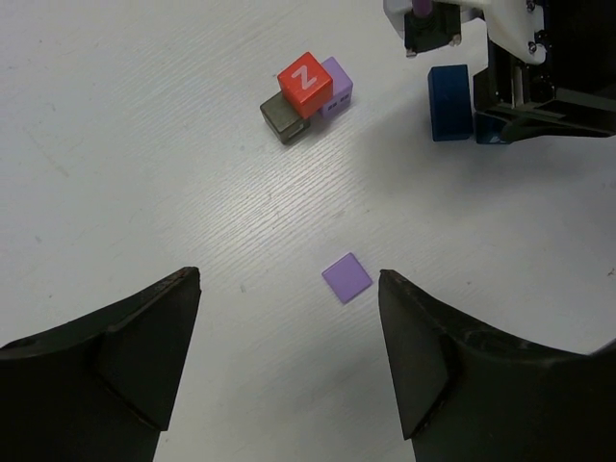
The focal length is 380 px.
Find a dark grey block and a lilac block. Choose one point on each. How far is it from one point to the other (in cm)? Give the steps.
Dark grey block: pixel (281, 115), depth ≈ 29.8 cm
Lilac block: pixel (345, 276), depth ≈ 31.3 cm
Difference across the image ≈ 13.8 cm
Depth difference = 31.3 - 29.8 = 1.5 cm
Total distance = √(difference across the image² + depth difference²) = √(13.8² + 1.5²) = 13.9 cm
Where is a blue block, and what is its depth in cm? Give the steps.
Location: (448, 81)
Edge pixels: (447, 67), (453, 139)
Size in pixels = √((453 - 447)² + (139 - 67)²) = 72 px
Physical size ≈ 6.1 cm
Distance from the camera = focal length · physical size / size in pixels = 380 · 6.1 / 72 = 32.2 cm
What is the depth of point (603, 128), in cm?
21.6
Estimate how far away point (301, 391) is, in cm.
31.2
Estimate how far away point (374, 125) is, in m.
0.323
